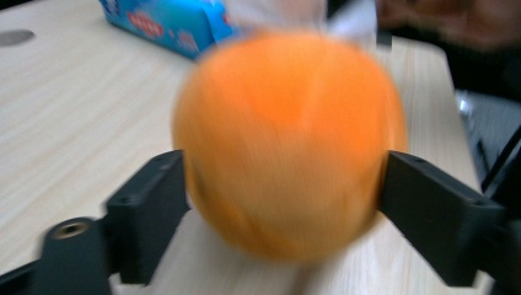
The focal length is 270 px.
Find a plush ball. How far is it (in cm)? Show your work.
Pixel: (288, 121)
Opposite edges: (178, 96), (381, 182)
Size in the image = √((381 - 178)² + (182 - 96)²) = 220 px
Physical size ≈ 7.8 cm
Depth = focal length · physical size / size in the image = 270 · 7.8 / 220 = 9.6 cm
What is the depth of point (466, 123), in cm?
130.5
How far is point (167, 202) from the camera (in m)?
0.078
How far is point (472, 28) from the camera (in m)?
0.184
